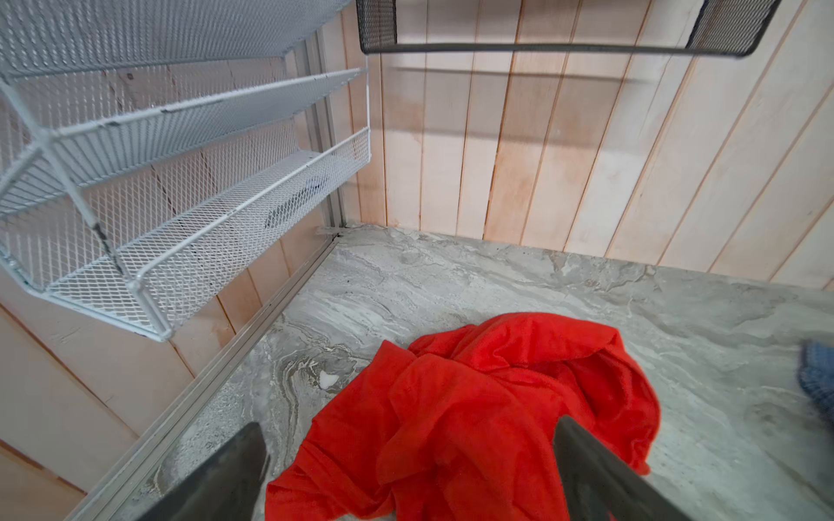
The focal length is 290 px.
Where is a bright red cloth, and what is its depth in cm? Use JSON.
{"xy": [496, 396], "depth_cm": 19.1}
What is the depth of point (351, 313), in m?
0.37
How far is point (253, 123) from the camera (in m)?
0.33
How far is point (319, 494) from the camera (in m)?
0.22
